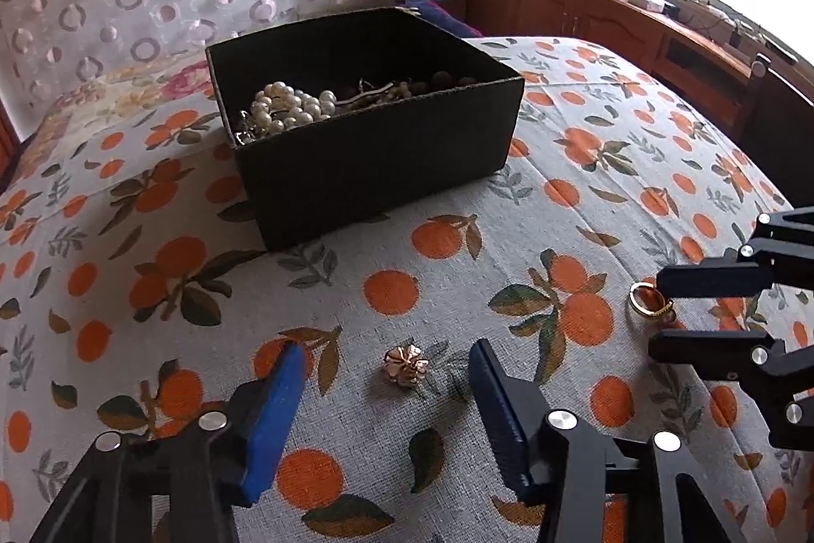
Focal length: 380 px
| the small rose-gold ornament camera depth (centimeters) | 12 |
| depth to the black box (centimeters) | 15 |
